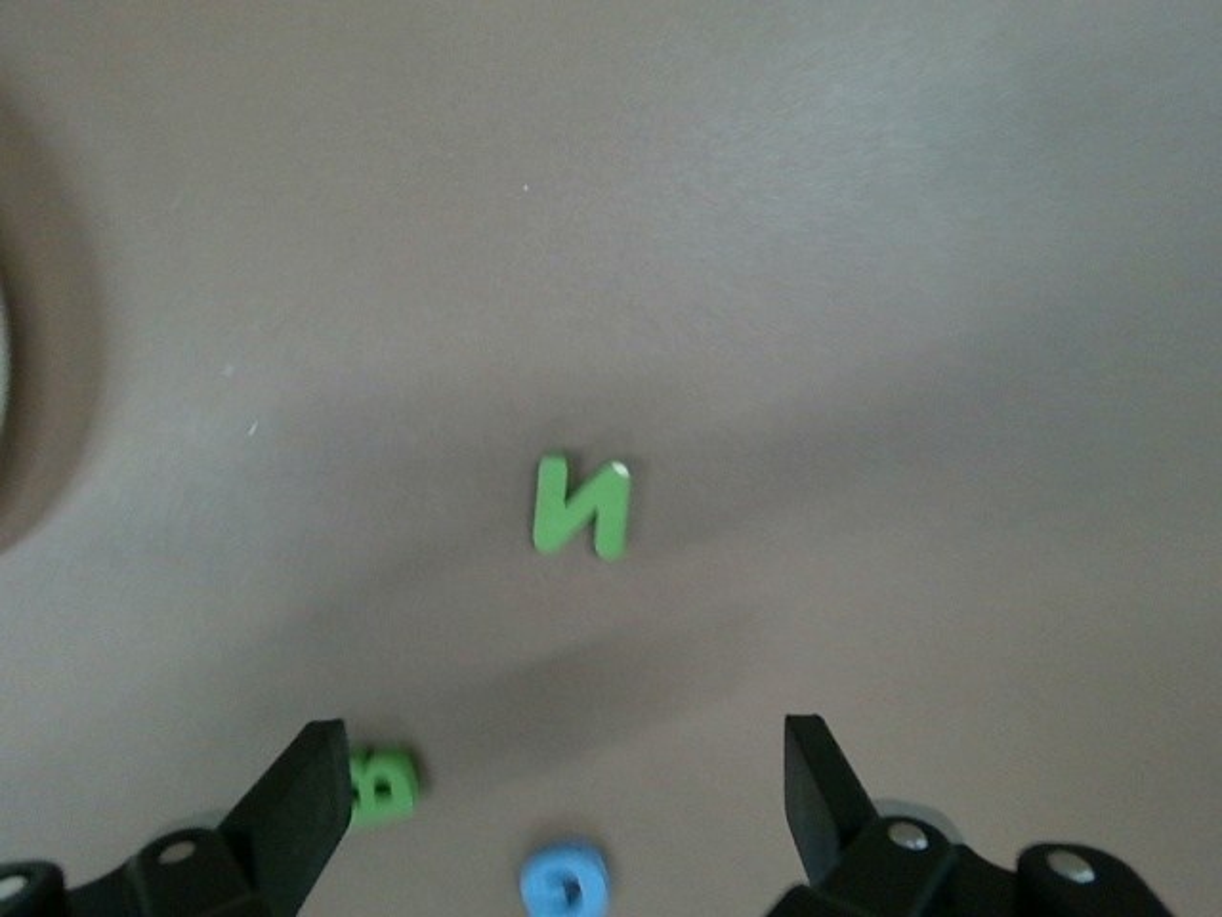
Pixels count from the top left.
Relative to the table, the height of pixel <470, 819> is 0.000 meters.
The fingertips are 0.085 meters off the table.
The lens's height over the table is 0.235 meters.
